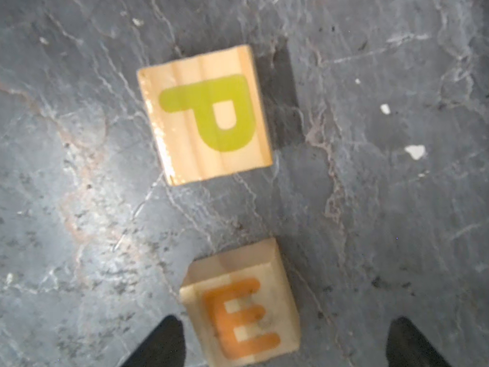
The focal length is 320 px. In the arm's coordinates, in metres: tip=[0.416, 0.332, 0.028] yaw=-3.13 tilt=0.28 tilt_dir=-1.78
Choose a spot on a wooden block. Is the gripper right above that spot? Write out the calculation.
Wooden block: pixel (236, 292)
Where the gripper would land: (292, 327)
Gap right in the image ≈ -0.016 m
Gap up in the image ≈ 0.011 m
Image right, in the arm's axes = (cos(yaw), sin(yaw)) = (cos(-3.13), sin(-3.13)) = (-1.000, -0.012)
Image up, in the arm's axes = (-sin(yaw), cos(yaw)) = (0.012, -1.000)
Move = gap right × image right + gap up × image up = -0.016 × (-1.000, -0.012) + 0.011 × (0.012, -1.000) = (0.016, -0.011) m
Target = tip + move = (0.416, 0.332) + (0.016, -0.011) = (0.432, 0.321) m
Distance to move = √(0.016² + (-0.011)²) = 0.019 m
Lined up (within 0.02 m)? 0.019 < 0.02, so yes
